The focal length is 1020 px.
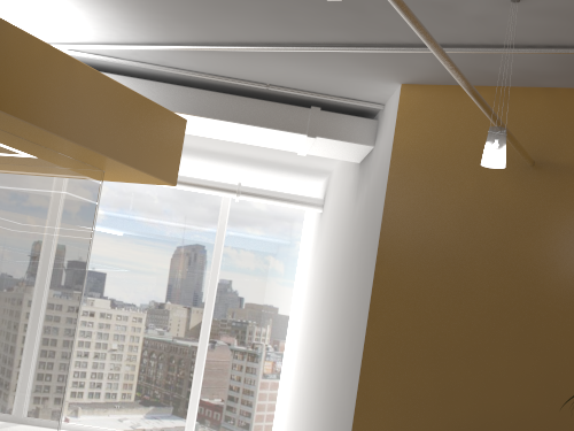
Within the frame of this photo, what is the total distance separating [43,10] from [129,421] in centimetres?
941

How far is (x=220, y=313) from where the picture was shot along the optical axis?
17.5 m

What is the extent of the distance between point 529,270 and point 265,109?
3456 millimetres

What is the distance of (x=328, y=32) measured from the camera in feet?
28.7

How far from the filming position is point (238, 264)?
57.8 ft

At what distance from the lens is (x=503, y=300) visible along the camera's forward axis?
908cm

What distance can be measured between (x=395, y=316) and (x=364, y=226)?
5.01ft

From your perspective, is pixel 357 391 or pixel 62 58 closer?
pixel 62 58

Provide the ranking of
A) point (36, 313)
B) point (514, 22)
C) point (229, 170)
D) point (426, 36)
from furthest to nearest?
point (229, 170) → point (36, 313) → point (514, 22) → point (426, 36)

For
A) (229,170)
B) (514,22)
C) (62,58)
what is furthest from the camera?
(229,170)

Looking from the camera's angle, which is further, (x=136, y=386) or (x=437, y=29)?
(x=136, y=386)

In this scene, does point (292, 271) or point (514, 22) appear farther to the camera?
point (292, 271)

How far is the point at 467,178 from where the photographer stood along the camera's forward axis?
9440 mm

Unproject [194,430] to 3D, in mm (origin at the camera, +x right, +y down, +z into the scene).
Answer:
(-1572, 3651, 17187)

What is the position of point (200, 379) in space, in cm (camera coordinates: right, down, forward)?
(-148, 280, 1727)

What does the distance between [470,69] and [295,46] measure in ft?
5.15

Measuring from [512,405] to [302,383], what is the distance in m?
5.57

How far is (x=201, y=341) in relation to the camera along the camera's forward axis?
17.4 metres

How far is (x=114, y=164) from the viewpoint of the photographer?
31.8 feet

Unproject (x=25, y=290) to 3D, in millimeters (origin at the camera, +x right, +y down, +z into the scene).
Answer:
(-2360, 676, 9201)

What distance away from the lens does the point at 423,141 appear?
31.8 ft

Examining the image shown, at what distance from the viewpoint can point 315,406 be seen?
12.3 metres

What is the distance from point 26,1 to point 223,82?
7.87 feet
